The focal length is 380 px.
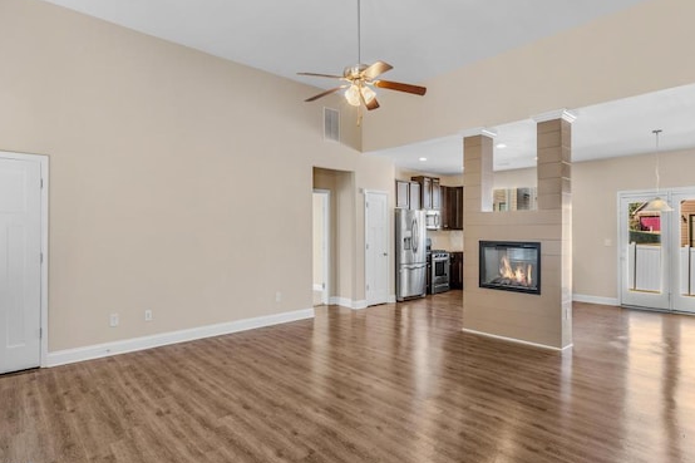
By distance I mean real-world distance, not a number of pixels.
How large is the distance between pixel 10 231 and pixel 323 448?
3.84m

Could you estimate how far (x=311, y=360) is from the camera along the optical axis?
171 inches

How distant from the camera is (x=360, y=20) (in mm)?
4248

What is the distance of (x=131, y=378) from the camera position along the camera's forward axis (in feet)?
12.7

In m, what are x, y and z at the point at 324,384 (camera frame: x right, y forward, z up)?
(-0.22, 3.67, -1.44)

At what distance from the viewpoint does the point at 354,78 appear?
3259mm

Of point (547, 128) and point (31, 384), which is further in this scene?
point (547, 128)

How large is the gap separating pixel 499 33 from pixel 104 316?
18.7 ft

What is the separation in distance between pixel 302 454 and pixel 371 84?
296cm

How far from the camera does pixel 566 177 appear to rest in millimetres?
4708

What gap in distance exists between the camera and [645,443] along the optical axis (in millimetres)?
2594

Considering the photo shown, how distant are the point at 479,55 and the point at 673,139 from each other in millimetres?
3658

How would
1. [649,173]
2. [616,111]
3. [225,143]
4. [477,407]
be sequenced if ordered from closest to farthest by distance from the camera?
[477,407] → [616,111] → [225,143] → [649,173]

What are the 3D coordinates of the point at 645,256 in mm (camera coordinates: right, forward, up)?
(5689, 7204, -477)

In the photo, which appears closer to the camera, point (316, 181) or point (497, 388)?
point (497, 388)

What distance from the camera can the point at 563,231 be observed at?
4.65 metres

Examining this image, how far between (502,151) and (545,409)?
483 centimetres

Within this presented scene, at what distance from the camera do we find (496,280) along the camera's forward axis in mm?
5273

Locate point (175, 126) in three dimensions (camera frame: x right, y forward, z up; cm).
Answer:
(-225, 505, 138)

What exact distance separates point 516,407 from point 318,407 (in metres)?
1.63

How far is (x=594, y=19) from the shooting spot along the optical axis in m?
4.12

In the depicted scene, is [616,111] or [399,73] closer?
[616,111]

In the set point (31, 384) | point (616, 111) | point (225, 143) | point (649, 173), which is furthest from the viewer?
point (649, 173)
